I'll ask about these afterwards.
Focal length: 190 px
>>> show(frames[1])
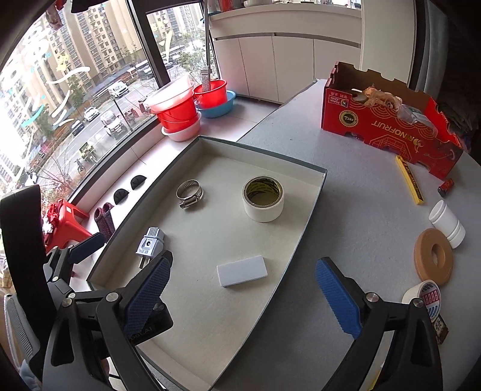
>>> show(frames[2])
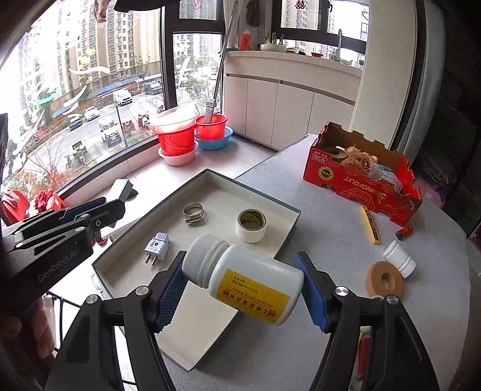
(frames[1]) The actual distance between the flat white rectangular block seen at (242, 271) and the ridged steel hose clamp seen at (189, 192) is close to 0.133 m.
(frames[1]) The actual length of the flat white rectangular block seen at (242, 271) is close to 0.049 m.
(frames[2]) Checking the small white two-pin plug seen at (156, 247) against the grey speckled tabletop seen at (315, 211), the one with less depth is the small white two-pin plug.
